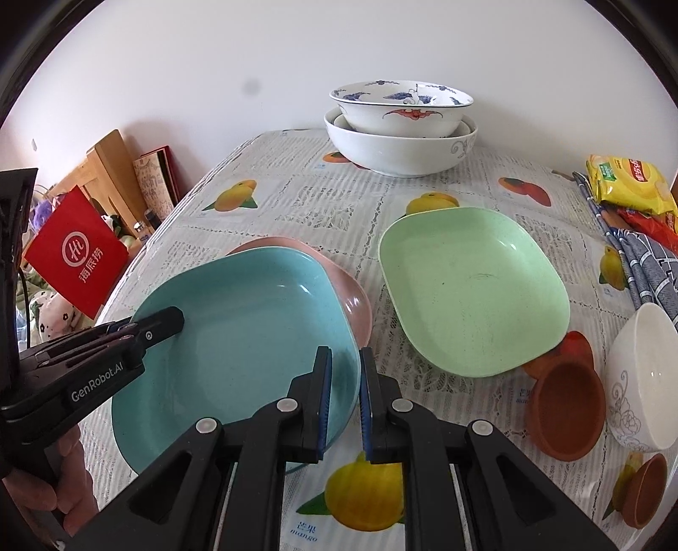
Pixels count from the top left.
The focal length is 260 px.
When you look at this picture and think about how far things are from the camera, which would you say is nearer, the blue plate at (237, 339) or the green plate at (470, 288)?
the blue plate
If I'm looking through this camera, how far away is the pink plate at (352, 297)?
about 17.7 cm
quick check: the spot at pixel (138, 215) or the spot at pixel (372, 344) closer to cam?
the spot at pixel (372, 344)
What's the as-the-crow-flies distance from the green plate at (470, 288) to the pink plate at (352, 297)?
about 10.0 cm
